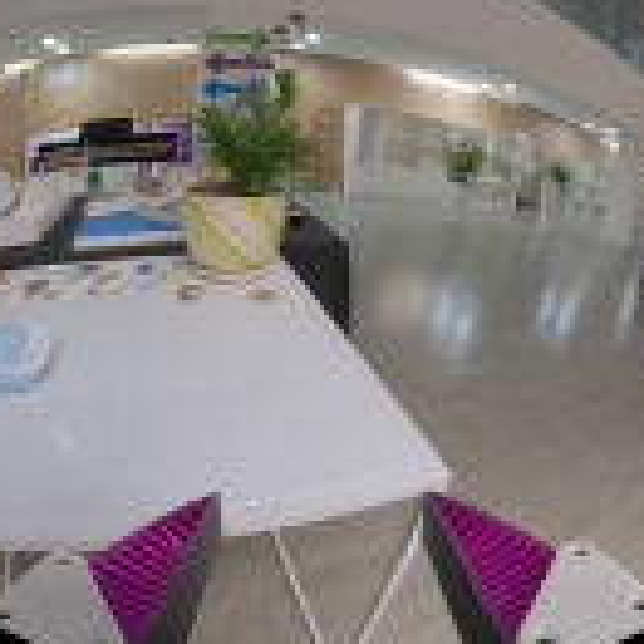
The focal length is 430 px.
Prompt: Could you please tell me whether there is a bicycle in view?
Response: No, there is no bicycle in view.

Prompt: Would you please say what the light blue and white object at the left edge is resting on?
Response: On the white table

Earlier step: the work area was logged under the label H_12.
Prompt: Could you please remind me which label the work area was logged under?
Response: The work area was logged under the label H_12.

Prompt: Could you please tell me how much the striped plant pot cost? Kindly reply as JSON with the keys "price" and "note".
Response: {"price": null, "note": "The price can't be told from the photo."}

Prompt: Estimate how far from the lens the spot at pixel (x=169, y=405) is.
Response: 40 cm

Prompt: Who's farther from the camera here, the potted green plant at pixel (x=253, y=164) or the spot at pixel (x=307, y=263)?
Response: the spot at pixel (x=307, y=263)

